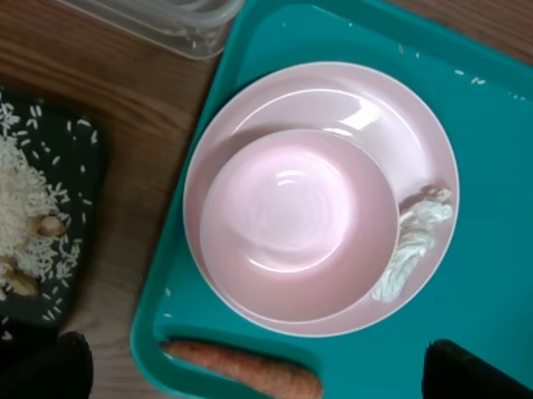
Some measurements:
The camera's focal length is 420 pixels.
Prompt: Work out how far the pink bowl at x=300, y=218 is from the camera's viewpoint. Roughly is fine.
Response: ~29 centimetres

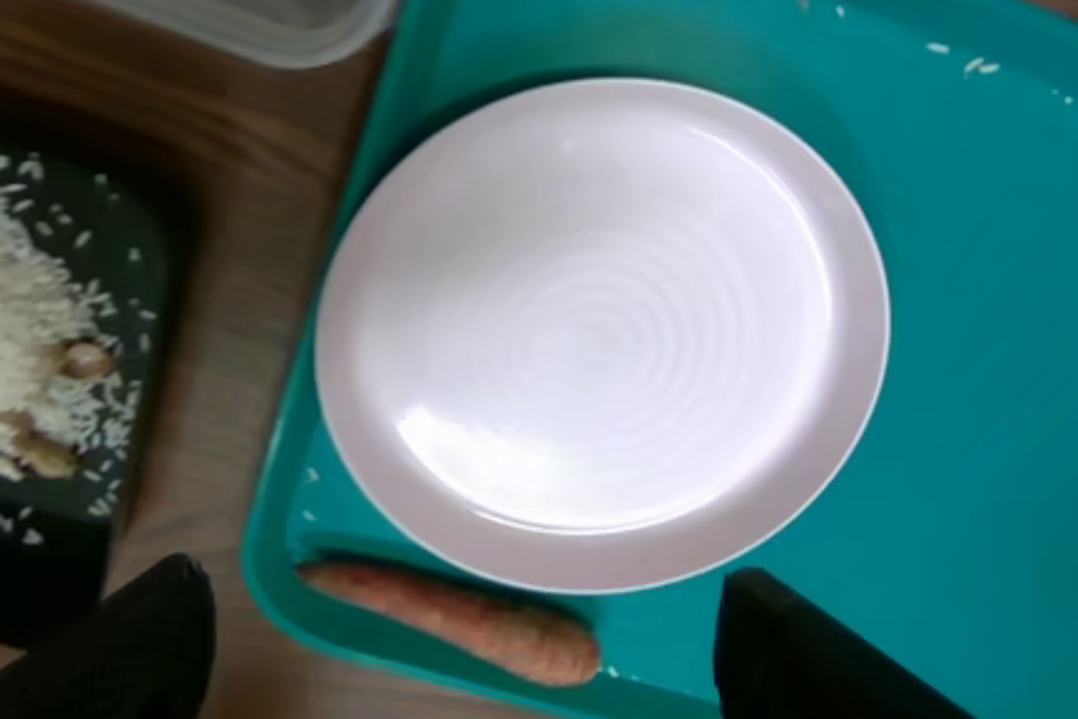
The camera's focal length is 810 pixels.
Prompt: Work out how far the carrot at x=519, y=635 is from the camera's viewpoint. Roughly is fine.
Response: ~31 centimetres

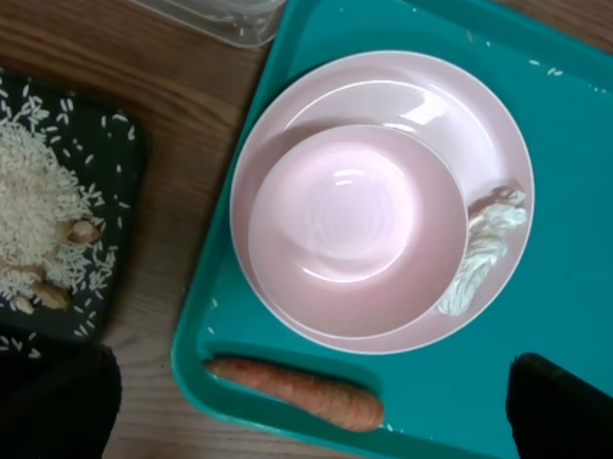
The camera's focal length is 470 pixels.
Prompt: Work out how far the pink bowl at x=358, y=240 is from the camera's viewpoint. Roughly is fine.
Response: ~30 centimetres

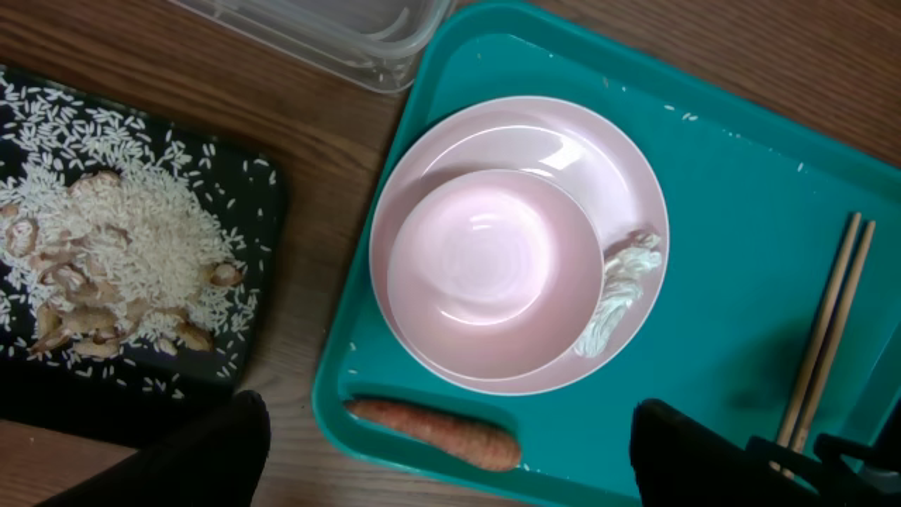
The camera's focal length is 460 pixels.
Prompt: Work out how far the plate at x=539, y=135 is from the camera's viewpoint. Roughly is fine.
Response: ~28 centimetres

